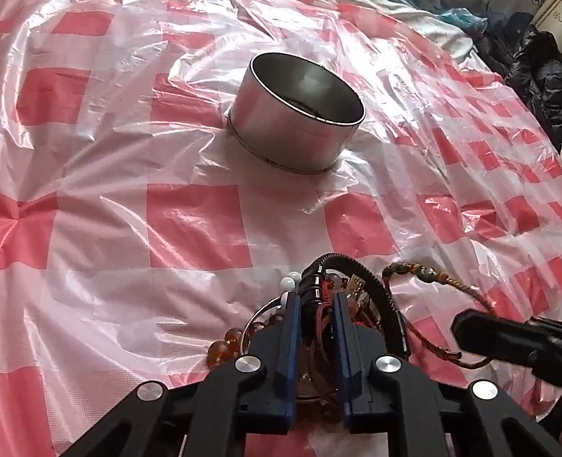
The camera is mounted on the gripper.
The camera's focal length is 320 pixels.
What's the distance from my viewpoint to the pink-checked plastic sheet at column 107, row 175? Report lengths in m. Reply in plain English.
Its depth is about 0.168 metres.
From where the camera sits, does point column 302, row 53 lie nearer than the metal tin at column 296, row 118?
no
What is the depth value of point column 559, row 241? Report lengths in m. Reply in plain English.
About 0.342 metres.
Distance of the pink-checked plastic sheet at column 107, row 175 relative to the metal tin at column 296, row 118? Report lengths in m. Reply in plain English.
Estimated: 0.122 metres.
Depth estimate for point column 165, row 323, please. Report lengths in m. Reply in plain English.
The camera is 0.138 metres from point column 165, row 323.
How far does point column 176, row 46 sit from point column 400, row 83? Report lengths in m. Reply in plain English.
About 0.313 metres, straight-line.
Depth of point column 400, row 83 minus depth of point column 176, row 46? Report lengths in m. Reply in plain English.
Approximately 0.155 metres.
